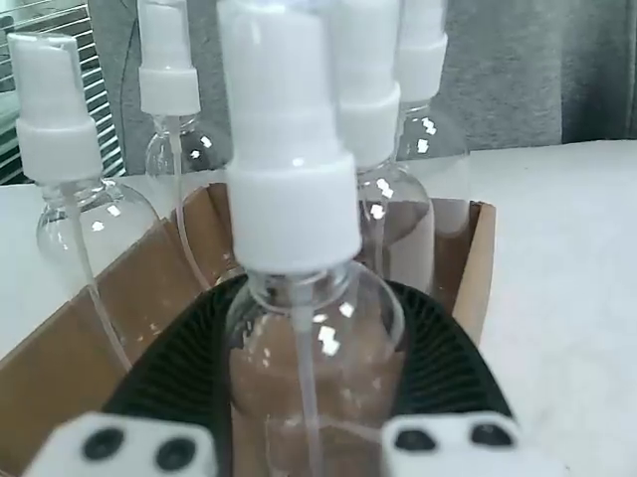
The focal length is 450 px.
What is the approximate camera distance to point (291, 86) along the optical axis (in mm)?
75

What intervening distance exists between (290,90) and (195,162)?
139mm

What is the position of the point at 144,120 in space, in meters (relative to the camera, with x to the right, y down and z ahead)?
(-0.172, -0.112, 0.426)

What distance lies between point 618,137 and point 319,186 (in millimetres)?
364

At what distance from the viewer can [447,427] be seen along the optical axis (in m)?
0.080

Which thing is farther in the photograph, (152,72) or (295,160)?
(152,72)

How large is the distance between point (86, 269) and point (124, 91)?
304 millimetres

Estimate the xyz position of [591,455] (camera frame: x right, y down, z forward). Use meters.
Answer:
(0.088, 0.072, 0.149)

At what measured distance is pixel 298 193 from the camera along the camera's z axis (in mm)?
82

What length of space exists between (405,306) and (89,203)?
4.53 inches

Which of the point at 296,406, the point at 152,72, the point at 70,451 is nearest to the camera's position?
the point at 70,451

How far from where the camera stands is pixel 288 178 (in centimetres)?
8.1

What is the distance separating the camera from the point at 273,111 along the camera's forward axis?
7.6 centimetres

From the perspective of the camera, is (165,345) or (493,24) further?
(493,24)

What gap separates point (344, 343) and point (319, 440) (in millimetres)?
22

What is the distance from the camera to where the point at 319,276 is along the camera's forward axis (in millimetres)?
93

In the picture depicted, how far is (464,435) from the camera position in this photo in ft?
0.256

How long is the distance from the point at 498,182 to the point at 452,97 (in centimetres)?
8.3

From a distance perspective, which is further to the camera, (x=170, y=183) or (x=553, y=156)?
(x=553, y=156)

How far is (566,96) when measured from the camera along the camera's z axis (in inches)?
13.62

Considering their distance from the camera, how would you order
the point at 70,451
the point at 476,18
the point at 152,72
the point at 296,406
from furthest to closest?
the point at 476,18 > the point at 152,72 > the point at 296,406 > the point at 70,451

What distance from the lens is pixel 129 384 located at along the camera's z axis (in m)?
0.091

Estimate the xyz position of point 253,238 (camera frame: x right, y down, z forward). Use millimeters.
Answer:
(-14, 0, 86)
